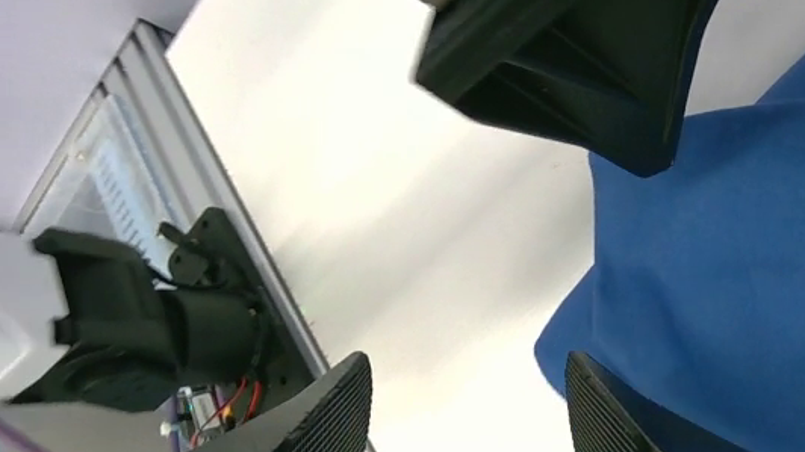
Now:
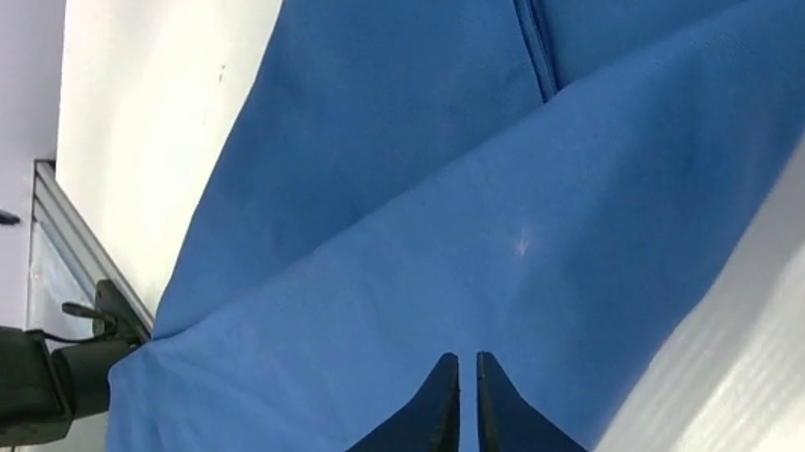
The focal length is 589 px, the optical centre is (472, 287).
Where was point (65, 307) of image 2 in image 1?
[162, 227]
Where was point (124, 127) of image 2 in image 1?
[340, 39]
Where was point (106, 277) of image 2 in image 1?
[217, 204]
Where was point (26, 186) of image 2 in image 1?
[110, 45]
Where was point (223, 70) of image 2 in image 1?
hidden
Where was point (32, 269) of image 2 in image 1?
[75, 145]
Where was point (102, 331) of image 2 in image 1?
[201, 274]
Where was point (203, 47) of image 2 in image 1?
hidden
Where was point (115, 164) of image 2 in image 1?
[300, 76]
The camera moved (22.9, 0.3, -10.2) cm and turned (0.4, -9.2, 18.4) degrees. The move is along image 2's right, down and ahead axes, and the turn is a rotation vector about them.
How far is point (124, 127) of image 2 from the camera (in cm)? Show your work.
Match in image 1: (340, 39)
Lens distortion: small
Corrected for the turn = (340, 39) rotated by (-0.4, 9.2, -18.4) degrees = (368, 89)
Disparity in x = 368 − 124 = 244 px
Pixels from centre = 368 − 472 = -104 px
Depth = (focal length × move right − pixels from centre × move ahead) / disparity = (589 × 22.9 − (-104) × (-10.2)) / 244 = (13488.1 − 1060.8) / 244 = 12427.3 / 244 = 50.9 cm
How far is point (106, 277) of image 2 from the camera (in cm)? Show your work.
Match in image 1: (217, 204)
Lens distortion: small
Corrected for the turn = (217, 204) rotated by (-0.4, 9.2, -18.4) degrees = (310, 278)
Disparity in x = 310 − 106 = 204 px
Pixels from centre = 310 − 472 = -162 px
Depth = (focal length × move right − pixels from centre × move ahead) / disparity = (589 × 22.9 − (-162) × (-10.2)) / 204 = (13488.1 − 1652.4) / 204 = 11835.7 / 204 = 58.0 cm
